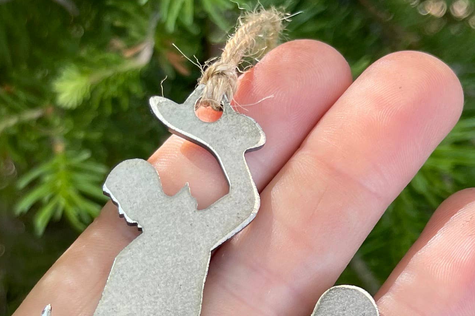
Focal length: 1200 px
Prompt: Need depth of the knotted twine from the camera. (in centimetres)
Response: It's 17.8 cm away.

